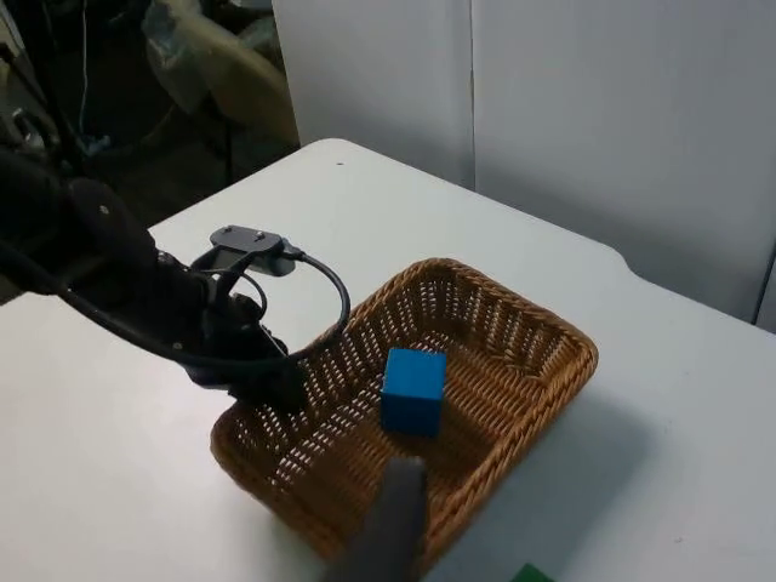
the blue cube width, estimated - 5.2 cm
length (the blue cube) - 7.4 cm
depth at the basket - 68.0 cm
